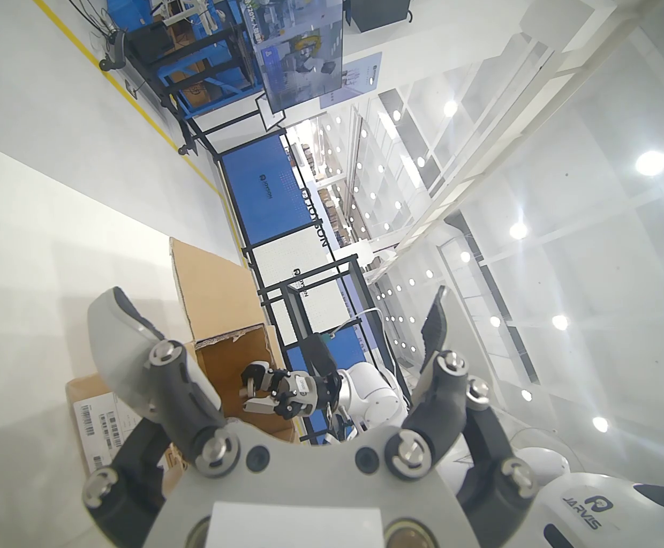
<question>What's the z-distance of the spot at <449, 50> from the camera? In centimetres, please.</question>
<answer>352 centimeters.</answer>
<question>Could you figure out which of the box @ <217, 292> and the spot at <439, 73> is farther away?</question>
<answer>The spot at <439, 73>.</answer>
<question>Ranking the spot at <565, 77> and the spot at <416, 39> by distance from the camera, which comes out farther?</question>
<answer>The spot at <565, 77>.</answer>
